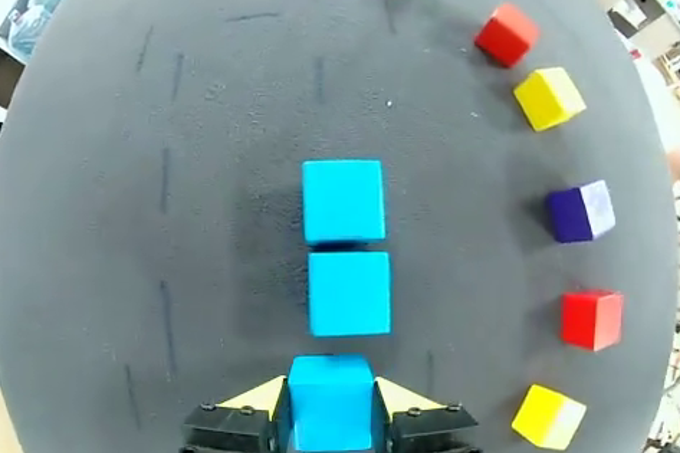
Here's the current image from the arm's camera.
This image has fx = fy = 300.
Does the blue cube at x=350, y=282 span less than 50 mm in width?
1. Yes 2. No
1.

Where is the small light-blue plastic-looking cube at x=342, y=189 relative to the red cube at x=496, y=36 in the image, left or right?
1. right 2. left
2.

Is the blue cube at x=350, y=282 to the right of the red cube at x=496, y=36 or to the left of it, in the image?
1. left 2. right
1.

Compared with 10 mm, is the small light-blue plastic-looking cube at x=342, y=189 narrower?
1. Yes 2. No
2.

Ignoring horizontal offset, is the red cube at x=496, y=36 down or up from the small light-blue plastic-looking cube at x=342, y=189 in the frame?
1. up 2. down
1.

